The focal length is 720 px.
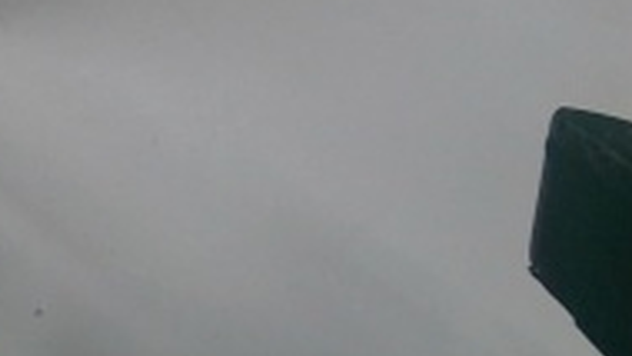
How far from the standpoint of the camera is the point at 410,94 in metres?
0.21

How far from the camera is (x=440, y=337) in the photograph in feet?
0.55

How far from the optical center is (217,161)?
0.555 feet

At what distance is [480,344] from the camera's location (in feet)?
0.56

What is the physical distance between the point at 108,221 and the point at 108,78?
0.132 ft

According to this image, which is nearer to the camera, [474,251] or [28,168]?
[28,168]

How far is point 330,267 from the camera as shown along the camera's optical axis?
0.17m

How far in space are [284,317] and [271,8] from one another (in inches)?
3.73

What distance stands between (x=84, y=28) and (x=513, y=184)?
4.69 inches

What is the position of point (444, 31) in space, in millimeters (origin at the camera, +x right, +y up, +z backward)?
(38, 46, -231)

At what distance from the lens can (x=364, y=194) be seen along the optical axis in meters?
0.18

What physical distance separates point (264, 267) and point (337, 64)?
70 millimetres

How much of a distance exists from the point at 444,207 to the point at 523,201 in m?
0.03

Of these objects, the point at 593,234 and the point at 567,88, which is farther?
the point at 567,88

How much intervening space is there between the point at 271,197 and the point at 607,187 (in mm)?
90

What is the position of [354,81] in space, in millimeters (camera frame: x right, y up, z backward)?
(10, 27, -203)

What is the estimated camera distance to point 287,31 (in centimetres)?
20.4

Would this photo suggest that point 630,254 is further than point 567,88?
No

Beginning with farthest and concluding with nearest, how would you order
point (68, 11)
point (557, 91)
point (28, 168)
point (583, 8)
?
1. point (583, 8)
2. point (557, 91)
3. point (68, 11)
4. point (28, 168)

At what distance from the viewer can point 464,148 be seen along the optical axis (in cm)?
20.4

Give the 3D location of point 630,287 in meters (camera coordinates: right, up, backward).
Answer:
(0.033, -0.012, -0.088)

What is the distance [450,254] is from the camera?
0.18 meters

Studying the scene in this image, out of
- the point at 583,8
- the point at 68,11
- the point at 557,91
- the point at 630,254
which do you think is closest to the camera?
the point at 630,254
